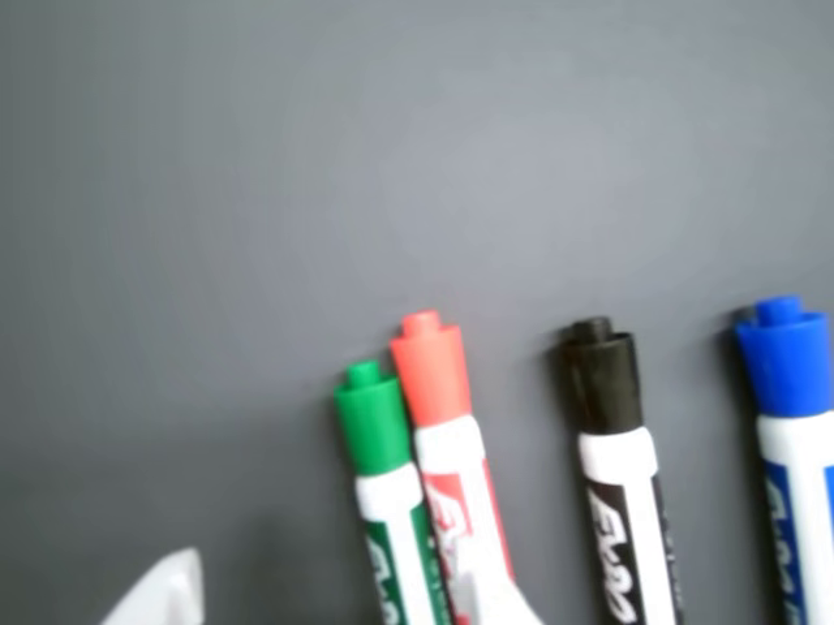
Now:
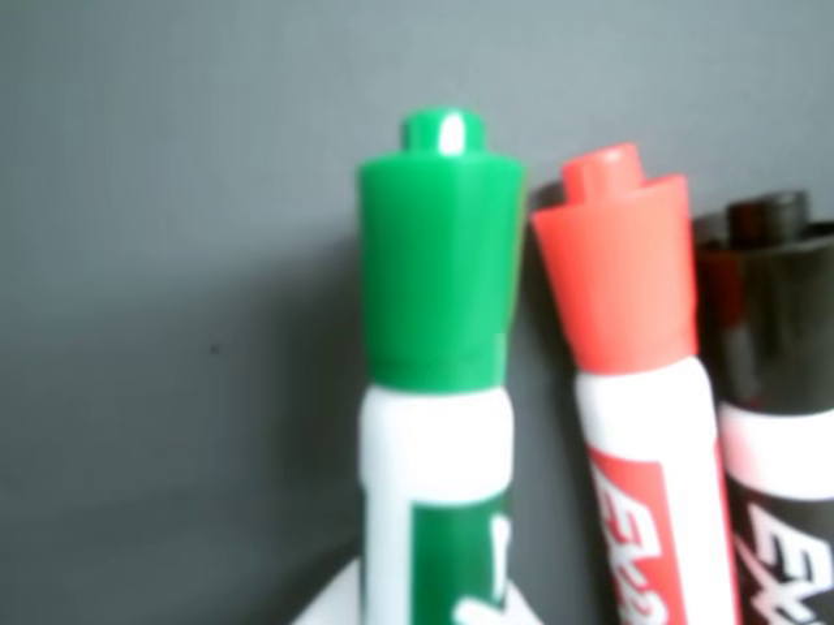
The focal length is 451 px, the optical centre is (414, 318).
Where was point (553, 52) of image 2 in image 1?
[504, 251]
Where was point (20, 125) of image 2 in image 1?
[251, 268]
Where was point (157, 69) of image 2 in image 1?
[323, 250]
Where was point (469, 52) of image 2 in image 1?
[466, 250]
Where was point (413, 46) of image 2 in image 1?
[441, 246]
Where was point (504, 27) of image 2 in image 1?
[482, 240]
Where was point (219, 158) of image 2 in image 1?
[346, 289]
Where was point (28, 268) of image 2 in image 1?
[239, 337]
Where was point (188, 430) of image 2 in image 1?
[306, 430]
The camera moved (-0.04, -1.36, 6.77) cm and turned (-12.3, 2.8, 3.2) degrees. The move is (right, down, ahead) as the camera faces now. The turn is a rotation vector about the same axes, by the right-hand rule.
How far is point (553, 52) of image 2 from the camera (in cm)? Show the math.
Match in image 1: (504, 251)
Lens distortion: small
Without the rotation = (504, 251) rotated by (12.3, -2.8, -3.2) degrees = (479, 144)
Disparity in y = 144 - 52 = 92 px
Pixels from centre = 144 - 318 = -174 px
Depth = (focal length * move down - pixels from centre * move ahead) / disparity = (451 * (-1.36) - (-174) * 6.77) / 92 = (-613.36 - (-1177.98)) / 92 = 564.62 / 92 = 6.1 cm
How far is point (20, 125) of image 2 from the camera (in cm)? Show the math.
Match in image 1: (251, 268)
Lens distortion: small
Without the rotation = (251, 268) rotated by (12.3, -2.8, -3.2) degrees = (212, 175)
Disparity in x = 212 - 20 = 192 px
Pixels from centre = 212 - 414 = -202 px
Depth = (focal length * move right - pixels from centre * move ahead) / disparity = (451 * (-0.04) - (-202) * 6.77) / 192 = (-18.04 - (-1367.54)) / 192 = 1349.5 / 192 = 7.0 cm
